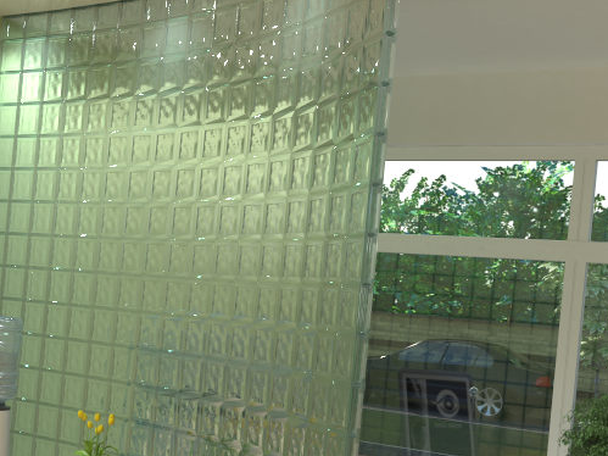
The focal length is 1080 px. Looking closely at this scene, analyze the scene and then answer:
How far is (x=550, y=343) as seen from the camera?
757 cm

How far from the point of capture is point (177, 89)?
586 cm

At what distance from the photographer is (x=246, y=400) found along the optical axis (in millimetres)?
5111

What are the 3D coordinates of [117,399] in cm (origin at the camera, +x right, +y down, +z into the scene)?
(-103, 95, 589)

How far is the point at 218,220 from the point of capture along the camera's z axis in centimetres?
548

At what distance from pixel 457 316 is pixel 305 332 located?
3.38 m

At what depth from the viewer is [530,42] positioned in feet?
23.0

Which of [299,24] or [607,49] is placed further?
[607,49]

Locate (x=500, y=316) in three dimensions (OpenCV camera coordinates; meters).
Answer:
(1.39, 0.63, 7.76)

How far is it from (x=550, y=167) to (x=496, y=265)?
0.77m

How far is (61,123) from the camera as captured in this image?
6.42 metres

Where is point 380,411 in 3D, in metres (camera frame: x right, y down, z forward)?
(0.58, 1.38, 8.12)

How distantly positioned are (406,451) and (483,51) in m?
2.91

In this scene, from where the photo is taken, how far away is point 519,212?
7.79 metres

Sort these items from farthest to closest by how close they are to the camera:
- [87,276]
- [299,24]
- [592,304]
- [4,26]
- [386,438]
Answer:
[386,438], [592,304], [4,26], [87,276], [299,24]

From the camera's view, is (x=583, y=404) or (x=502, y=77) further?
(x=502, y=77)

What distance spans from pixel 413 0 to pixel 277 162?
1705 millimetres

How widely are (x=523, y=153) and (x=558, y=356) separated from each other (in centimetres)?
145

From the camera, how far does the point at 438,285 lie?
26.3 feet

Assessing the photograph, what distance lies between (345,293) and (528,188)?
367cm

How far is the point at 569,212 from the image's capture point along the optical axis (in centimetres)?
762

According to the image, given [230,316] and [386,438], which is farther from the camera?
[386,438]

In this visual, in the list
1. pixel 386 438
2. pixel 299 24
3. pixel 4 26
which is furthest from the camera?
pixel 386 438
